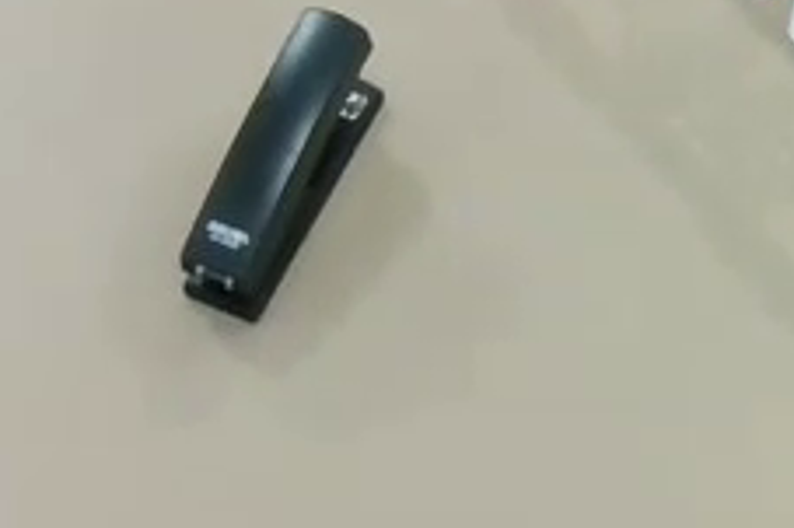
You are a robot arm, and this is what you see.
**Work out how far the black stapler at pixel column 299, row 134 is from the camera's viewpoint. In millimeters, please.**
465 millimeters.

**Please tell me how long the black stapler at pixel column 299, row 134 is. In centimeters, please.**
12.1 centimeters.

